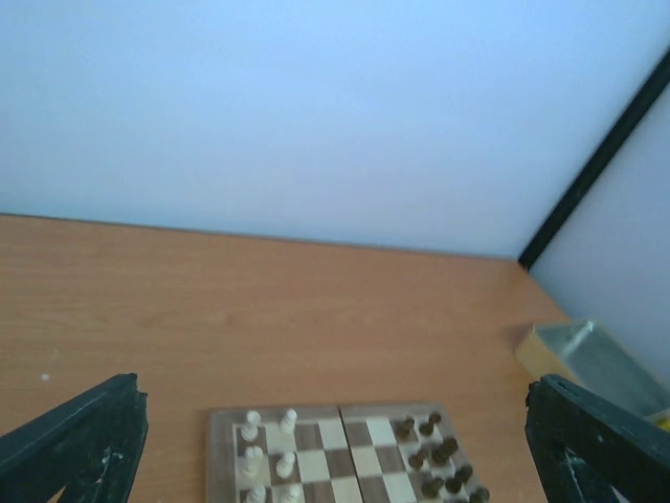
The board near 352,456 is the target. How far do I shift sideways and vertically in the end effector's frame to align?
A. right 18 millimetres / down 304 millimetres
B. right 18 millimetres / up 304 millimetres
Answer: A
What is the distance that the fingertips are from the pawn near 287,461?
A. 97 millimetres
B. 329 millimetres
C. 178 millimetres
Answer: B
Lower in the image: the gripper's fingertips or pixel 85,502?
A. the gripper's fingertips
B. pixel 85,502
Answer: B
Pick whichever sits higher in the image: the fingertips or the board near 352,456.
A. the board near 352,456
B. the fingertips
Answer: B
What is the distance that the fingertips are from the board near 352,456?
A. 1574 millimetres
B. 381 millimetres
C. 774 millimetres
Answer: B
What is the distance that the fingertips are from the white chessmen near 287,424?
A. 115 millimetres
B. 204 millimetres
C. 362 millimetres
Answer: C
